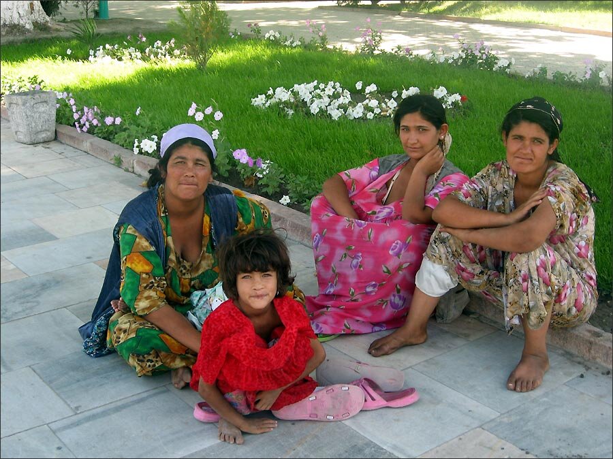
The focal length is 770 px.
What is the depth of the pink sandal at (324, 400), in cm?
293.6
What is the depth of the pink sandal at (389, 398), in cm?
302.7
